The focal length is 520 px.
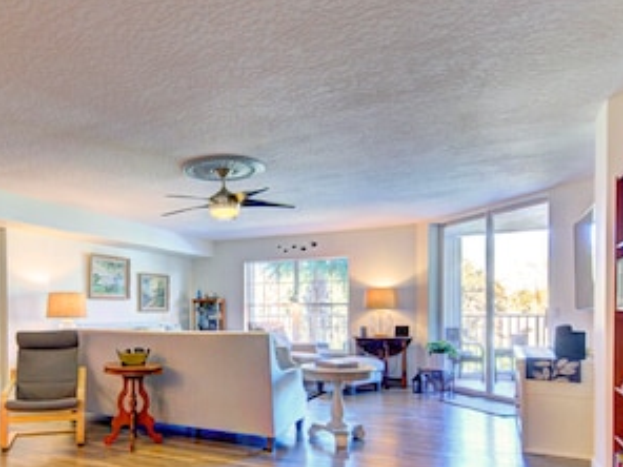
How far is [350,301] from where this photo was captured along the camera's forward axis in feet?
26.7

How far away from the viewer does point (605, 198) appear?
359cm

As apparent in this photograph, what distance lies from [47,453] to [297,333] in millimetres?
5235

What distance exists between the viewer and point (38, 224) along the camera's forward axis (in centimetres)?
521

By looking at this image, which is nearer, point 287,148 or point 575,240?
point 287,148

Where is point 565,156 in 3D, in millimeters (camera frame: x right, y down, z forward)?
(1952, -561, 4823)

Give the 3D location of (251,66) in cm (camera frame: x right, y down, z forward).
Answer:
(-33, -81, 269)

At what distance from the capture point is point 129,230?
6700 millimetres

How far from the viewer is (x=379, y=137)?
13.0 ft

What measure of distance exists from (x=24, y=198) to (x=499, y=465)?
4.92 m

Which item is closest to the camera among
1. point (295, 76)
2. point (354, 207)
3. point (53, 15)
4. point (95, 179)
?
point (53, 15)

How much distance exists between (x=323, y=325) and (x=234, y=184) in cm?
376

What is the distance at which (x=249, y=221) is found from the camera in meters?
7.22

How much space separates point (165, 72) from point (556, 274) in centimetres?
473

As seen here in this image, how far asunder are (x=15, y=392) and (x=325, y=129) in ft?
10.9

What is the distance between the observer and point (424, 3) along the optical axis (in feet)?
7.47

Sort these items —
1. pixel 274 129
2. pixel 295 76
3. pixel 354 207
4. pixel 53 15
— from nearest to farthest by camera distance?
1. pixel 53 15
2. pixel 295 76
3. pixel 274 129
4. pixel 354 207

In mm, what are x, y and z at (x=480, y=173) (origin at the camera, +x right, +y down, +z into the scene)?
(1423, -481, 5156)

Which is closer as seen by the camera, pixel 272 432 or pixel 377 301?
pixel 272 432

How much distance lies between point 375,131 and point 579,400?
2.53 metres

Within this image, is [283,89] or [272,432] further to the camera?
[272,432]

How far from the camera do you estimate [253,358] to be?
398cm

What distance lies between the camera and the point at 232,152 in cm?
405
